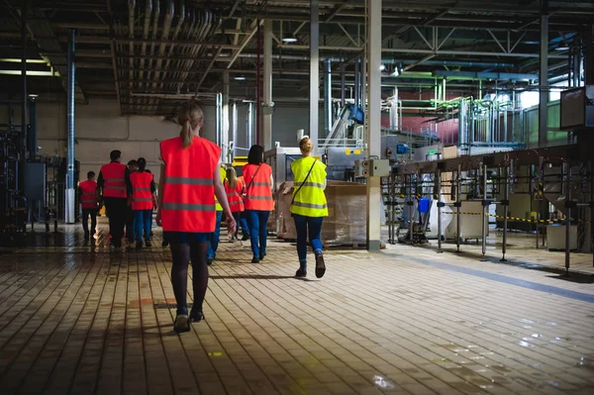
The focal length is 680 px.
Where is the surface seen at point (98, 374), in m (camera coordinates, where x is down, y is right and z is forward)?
(1.01, -1.13, 3.87)

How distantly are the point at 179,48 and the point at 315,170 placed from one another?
42.4ft

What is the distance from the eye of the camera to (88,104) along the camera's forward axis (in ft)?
109

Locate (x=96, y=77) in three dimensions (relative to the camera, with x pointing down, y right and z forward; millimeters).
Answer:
(-5325, -8911, 30266)

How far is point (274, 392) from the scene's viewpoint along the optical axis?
3533mm

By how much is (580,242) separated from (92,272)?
9.38 metres

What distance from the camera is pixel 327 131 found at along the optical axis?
25.1 meters

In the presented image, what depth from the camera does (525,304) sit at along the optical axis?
6555 mm

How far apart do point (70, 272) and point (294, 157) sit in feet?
31.8

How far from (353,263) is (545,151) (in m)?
3.36

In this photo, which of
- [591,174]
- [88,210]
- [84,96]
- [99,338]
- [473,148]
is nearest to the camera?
[99,338]

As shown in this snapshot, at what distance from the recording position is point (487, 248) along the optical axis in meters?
13.7

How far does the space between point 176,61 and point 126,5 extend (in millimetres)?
4793

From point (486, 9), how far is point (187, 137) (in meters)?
15.4

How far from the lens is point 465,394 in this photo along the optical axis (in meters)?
3.51

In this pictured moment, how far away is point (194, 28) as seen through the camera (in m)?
17.4

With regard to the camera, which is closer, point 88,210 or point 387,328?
point 387,328

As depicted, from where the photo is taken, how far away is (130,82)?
24.7 m

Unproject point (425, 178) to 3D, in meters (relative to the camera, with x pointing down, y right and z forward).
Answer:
(-0.61, 4.12, 21.91)

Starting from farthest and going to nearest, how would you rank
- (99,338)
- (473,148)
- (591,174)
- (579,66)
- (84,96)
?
1. (84,96)
2. (473,148)
3. (579,66)
4. (591,174)
5. (99,338)

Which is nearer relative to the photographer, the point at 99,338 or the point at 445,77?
the point at 99,338

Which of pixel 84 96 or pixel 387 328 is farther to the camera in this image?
pixel 84 96

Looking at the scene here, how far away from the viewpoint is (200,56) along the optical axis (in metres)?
20.5
